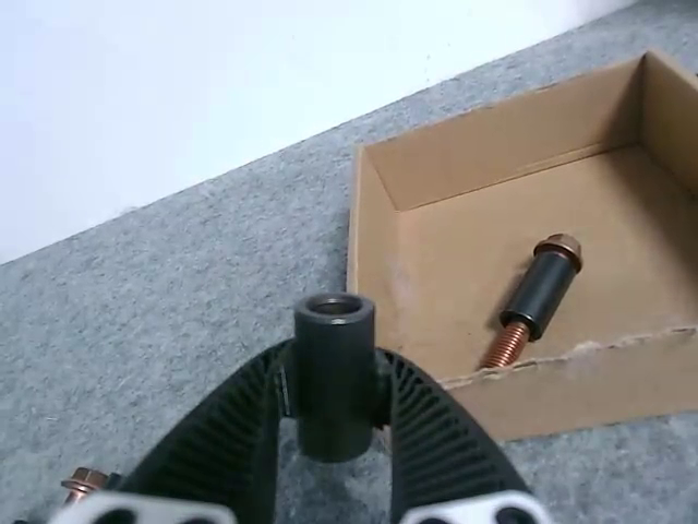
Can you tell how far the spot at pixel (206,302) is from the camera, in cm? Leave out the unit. 29.8
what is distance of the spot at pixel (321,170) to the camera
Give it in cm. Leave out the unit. 36.6
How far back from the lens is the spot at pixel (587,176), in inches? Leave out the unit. 10.0
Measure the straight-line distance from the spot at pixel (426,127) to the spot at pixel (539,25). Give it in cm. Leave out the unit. 20.1
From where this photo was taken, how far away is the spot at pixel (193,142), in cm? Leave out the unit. 40.5
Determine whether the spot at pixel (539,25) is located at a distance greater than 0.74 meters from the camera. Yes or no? No.
